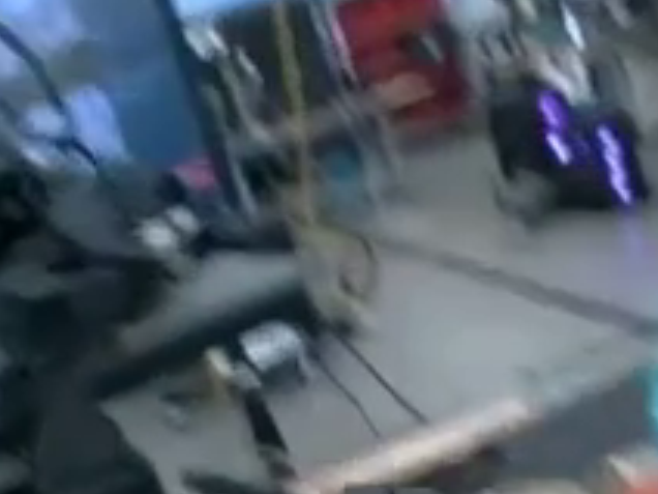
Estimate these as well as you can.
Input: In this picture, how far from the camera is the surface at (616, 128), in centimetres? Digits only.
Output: 491.3
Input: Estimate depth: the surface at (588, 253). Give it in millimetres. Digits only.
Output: 4532
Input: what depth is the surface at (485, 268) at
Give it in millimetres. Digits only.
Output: 4717
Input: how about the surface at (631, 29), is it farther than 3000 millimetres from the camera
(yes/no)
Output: yes
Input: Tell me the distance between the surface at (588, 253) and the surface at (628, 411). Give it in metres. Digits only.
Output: 3.991
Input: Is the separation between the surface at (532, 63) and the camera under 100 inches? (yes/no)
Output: no
